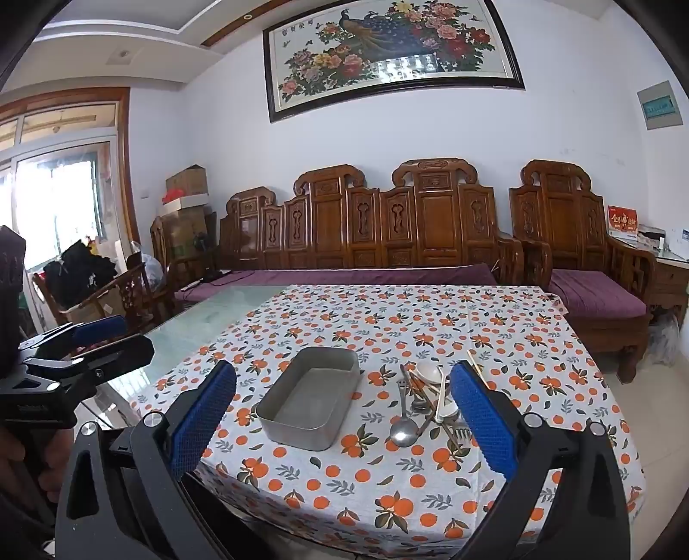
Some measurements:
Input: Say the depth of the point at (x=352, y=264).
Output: ~66.1 in
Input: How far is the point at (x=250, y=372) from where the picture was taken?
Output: ~21.7 in
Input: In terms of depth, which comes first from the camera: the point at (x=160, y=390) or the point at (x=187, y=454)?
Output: The point at (x=187, y=454)
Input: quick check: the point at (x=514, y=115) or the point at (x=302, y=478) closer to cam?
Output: The point at (x=302, y=478)
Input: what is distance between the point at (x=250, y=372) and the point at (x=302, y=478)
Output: ~12.1 in
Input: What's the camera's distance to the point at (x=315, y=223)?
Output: ~69.0 in
